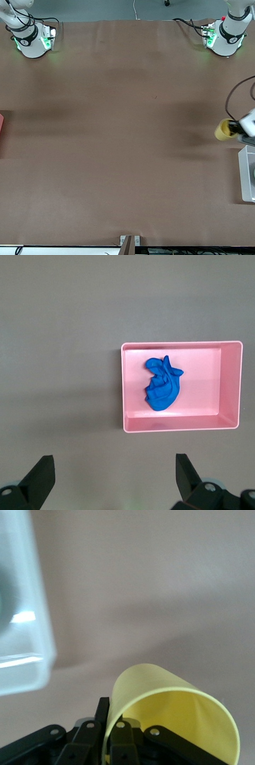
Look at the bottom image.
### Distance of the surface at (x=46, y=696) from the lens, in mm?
305

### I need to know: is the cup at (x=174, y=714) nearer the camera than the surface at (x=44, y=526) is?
Yes.

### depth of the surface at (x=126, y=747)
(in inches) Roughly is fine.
4

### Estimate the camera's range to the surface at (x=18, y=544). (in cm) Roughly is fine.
28

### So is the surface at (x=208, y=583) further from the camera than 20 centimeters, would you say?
Yes.

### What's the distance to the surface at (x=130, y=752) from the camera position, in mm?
87

